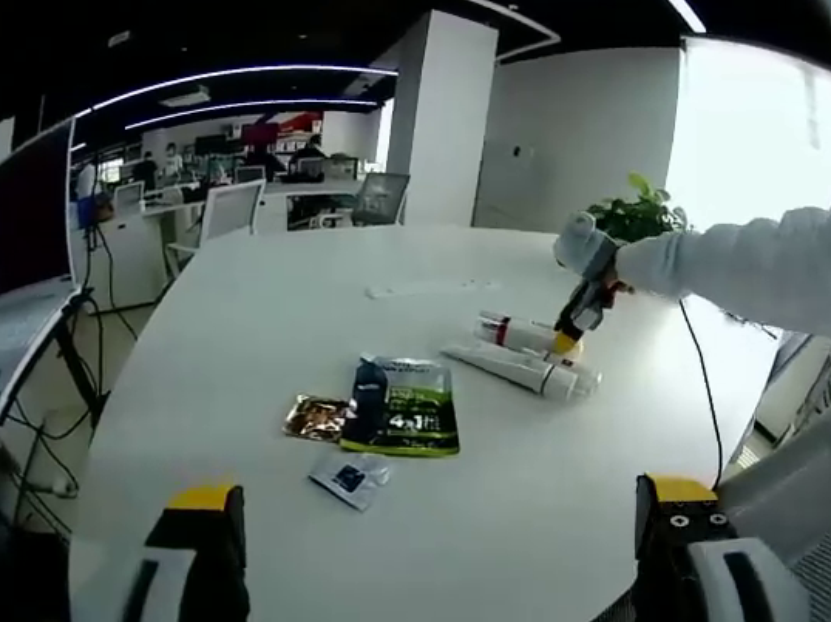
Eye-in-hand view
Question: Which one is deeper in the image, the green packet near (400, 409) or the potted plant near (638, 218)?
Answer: Looking at the potted plant near (638, 218) and the green packet near (400, 409), the one further back is the potted plant.

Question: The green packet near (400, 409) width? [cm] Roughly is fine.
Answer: From the image, the width of the green packet near (400, 409) is estimated at 11 centimetres.

